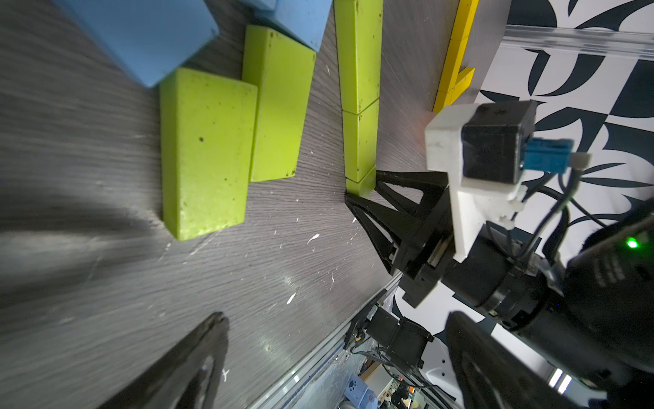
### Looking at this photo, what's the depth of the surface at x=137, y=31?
around 0.061 m

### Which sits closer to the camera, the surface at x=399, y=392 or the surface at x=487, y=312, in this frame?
the surface at x=487, y=312

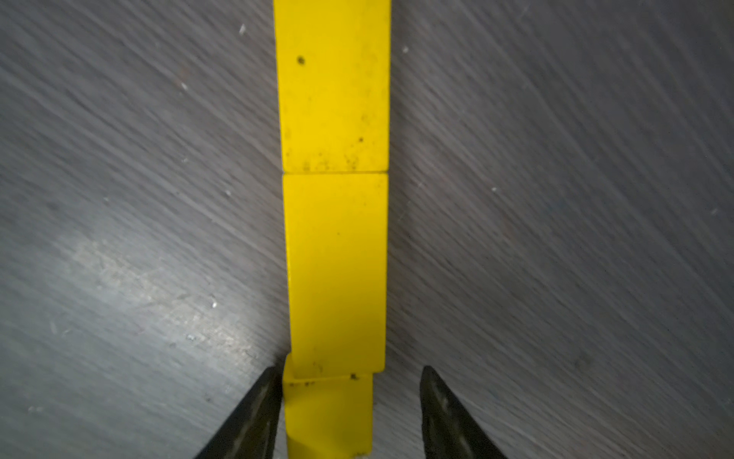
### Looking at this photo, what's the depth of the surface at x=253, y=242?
around 0.087 m

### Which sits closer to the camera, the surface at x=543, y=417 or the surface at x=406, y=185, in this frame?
the surface at x=406, y=185

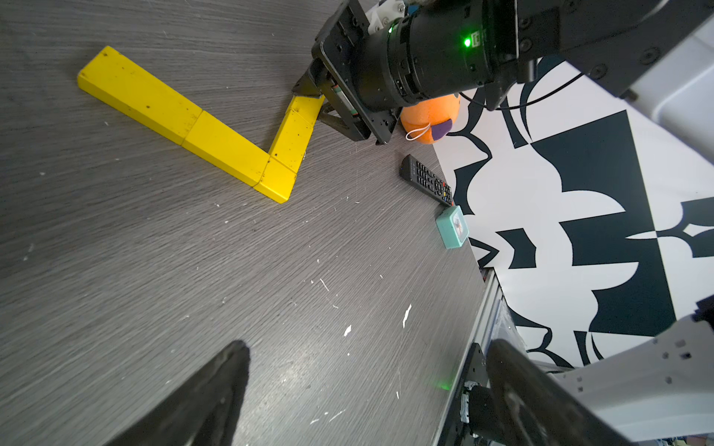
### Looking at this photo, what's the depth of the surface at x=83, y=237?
around 0.151 m

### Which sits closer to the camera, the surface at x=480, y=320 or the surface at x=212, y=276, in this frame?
the surface at x=212, y=276

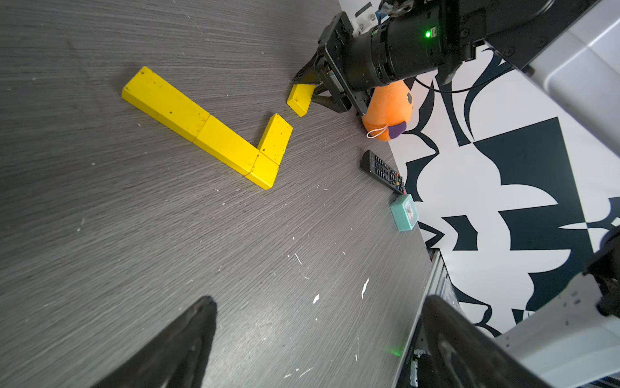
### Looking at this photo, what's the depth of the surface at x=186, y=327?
around 0.078 m

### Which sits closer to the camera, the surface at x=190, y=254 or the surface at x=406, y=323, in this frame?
the surface at x=190, y=254

